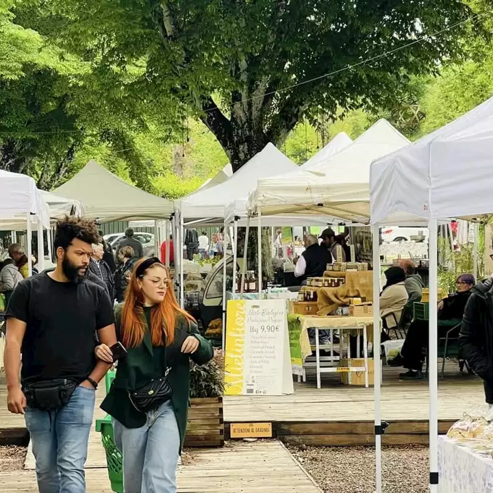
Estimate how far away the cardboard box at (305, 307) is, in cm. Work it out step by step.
Opposite edges: (289, 308), (317, 309)
Actual span ≈ 38.1 cm
Span in the image = √((317 - 289)² + (309 - 308)²) = 28 px
Focal length ≈ 1010 px
Distance from the camera = focal length · actual span / span in the image = 1010 · 38.1 / 28 = 1374.3 cm
